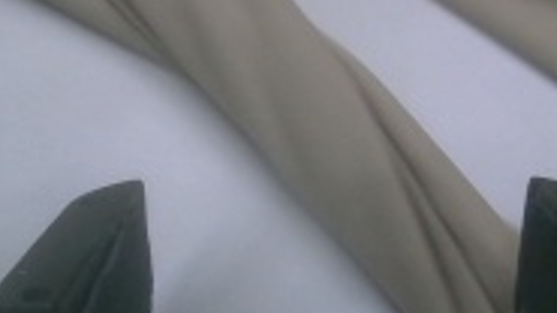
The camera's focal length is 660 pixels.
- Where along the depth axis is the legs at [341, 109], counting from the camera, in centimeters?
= 15.1
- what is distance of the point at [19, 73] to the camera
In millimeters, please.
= 140
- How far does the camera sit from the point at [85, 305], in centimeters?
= 7.2
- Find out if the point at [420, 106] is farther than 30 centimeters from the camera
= no
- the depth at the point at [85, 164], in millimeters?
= 130
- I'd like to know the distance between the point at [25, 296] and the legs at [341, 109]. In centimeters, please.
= 9.6
